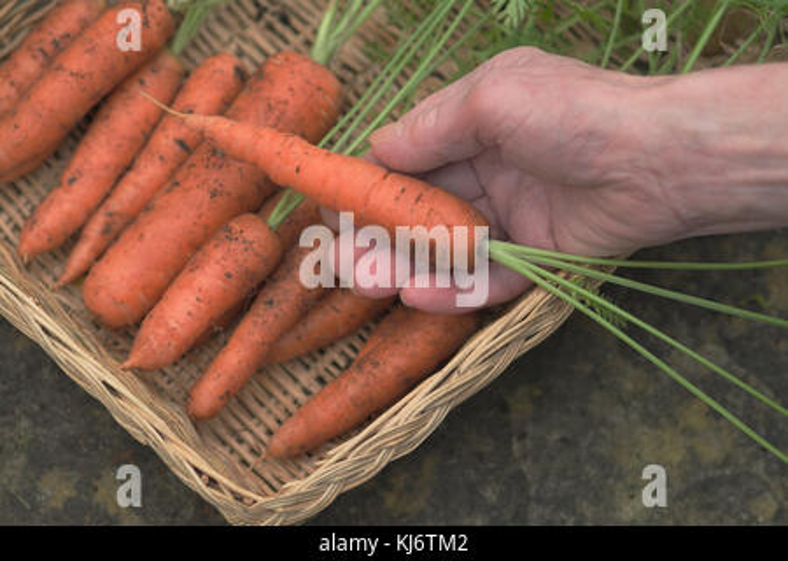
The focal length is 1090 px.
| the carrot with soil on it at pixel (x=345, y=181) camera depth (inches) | 20.4 |
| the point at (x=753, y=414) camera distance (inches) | 22.9 |
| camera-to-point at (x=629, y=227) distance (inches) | 19.1 |
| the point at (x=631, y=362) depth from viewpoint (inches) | 23.3 |
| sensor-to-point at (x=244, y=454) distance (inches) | 22.0 |
